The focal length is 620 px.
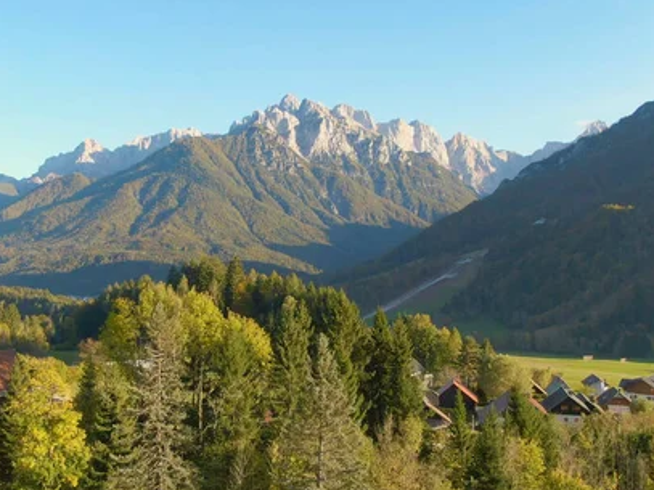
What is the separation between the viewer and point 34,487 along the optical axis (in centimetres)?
3508

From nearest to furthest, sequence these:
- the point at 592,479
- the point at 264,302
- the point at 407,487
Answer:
the point at 407,487, the point at 592,479, the point at 264,302

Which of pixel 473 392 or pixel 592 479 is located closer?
pixel 592 479

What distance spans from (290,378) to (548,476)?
63.1 feet

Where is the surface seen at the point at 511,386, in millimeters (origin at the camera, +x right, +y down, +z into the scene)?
(21349, 16538, 74330)

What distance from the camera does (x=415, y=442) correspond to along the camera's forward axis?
44.2 meters

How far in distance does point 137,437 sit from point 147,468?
207 cm

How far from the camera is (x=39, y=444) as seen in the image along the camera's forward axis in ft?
116

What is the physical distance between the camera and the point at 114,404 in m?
38.3

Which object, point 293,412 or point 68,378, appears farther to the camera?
point 68,378

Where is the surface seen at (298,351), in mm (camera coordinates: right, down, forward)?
(-2148, 7800, 45368)

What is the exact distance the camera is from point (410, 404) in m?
49.7

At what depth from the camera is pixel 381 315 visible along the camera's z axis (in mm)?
52778

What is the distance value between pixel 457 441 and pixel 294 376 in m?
12.9

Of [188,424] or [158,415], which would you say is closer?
[158,415]

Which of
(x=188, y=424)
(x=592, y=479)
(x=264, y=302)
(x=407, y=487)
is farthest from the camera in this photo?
(x=264, y=302)

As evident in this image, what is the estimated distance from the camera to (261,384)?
45.7 meters

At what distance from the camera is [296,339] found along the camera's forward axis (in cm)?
4615

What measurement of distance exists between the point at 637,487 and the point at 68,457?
47.2 m

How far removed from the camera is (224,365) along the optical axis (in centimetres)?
4286

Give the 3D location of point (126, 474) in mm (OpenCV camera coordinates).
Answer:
(-11805, 13554, 35491)

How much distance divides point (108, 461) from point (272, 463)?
10.2 metres

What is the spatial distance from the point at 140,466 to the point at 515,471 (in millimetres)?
25780
